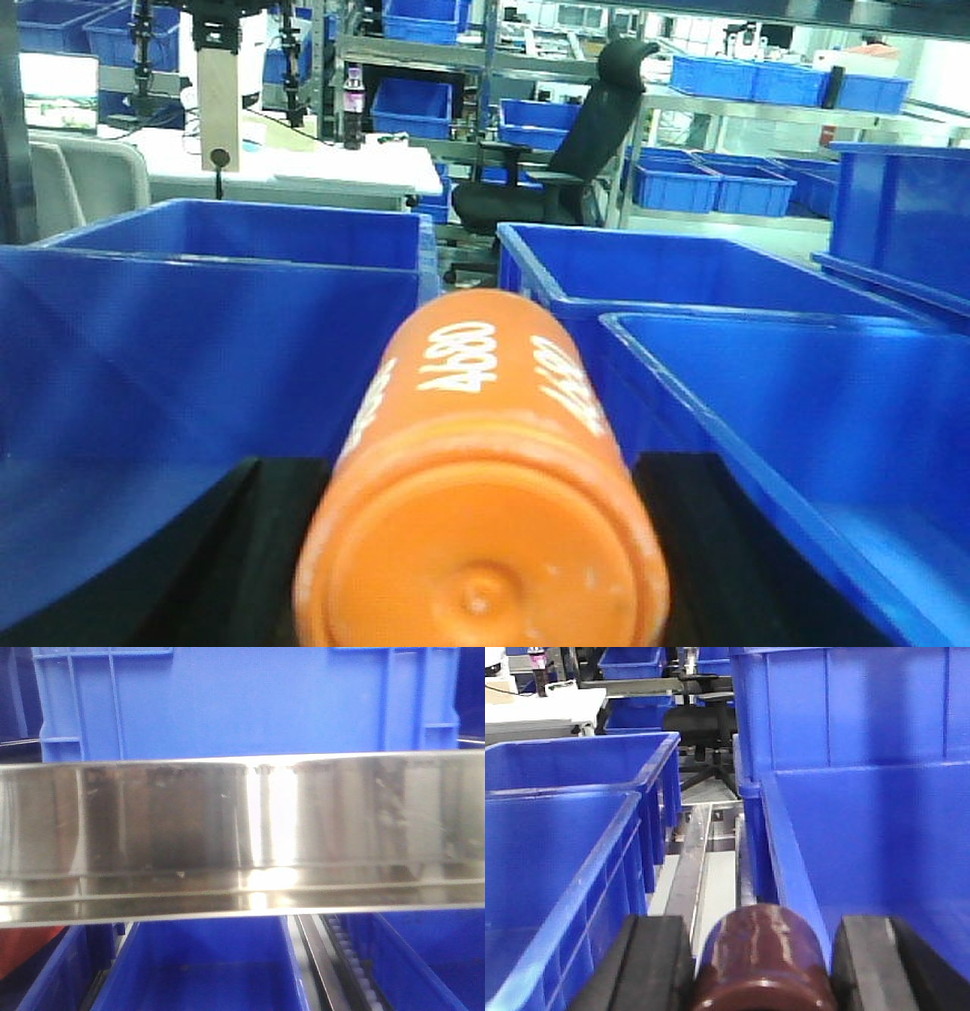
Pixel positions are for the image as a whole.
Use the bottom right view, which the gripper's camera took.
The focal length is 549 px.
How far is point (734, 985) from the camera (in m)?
0.088
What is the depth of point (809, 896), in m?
0.321
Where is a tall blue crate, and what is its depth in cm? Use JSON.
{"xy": [882, 690], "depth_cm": 64.4}
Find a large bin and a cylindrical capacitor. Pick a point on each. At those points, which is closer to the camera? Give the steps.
Large bin: pixel (939, 880), depth ≈ 62.1 cm
Cylindrical capacitor: pixel (763, 990), depth ≈ 8.7 cm
Comparison: 8.7 < 62.1
Closer to the camera: cylindrical capacitor
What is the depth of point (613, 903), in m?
0.447
